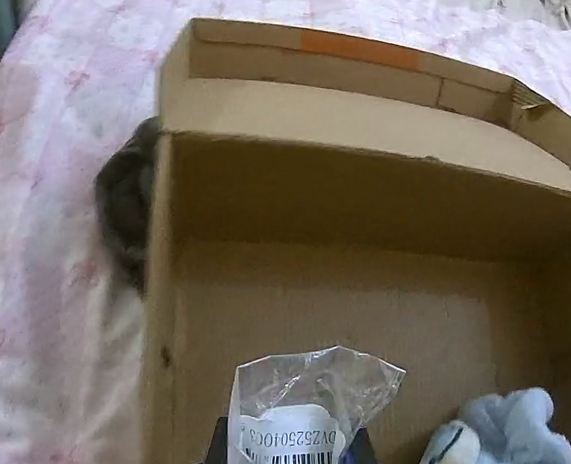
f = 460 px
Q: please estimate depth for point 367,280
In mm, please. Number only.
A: 292
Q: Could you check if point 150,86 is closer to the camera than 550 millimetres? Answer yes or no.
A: Yes
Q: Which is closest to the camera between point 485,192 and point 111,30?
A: point 485,192
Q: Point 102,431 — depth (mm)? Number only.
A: 227
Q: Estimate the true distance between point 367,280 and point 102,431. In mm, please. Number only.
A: 187
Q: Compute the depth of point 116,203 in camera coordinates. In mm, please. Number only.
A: 290
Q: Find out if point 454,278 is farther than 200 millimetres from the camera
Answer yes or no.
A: Yes
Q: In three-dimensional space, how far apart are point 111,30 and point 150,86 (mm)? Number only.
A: 91
